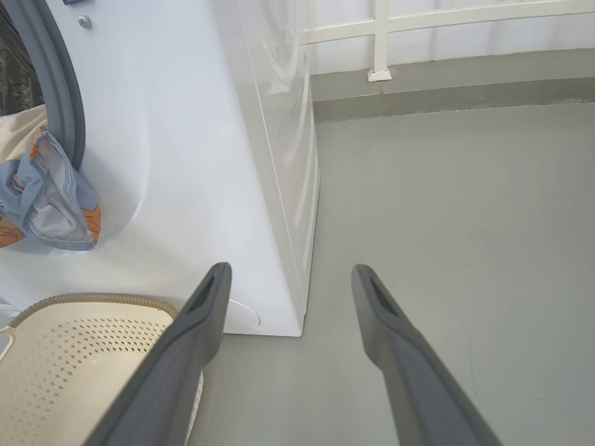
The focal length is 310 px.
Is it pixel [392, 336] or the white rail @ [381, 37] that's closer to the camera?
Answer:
Pixel [392, 336].
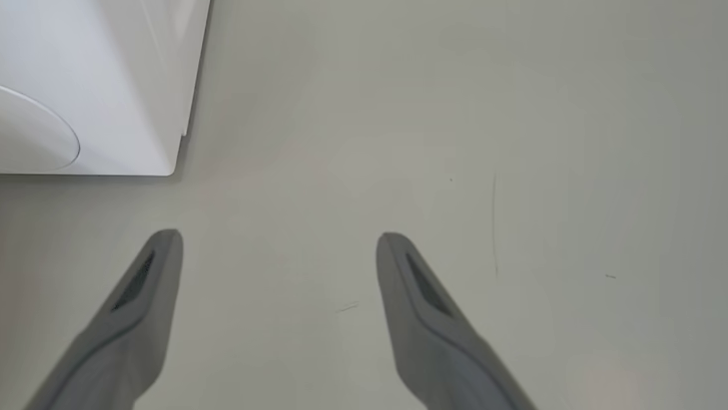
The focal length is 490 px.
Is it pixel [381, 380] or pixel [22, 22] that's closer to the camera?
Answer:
Pixel [22, 22].
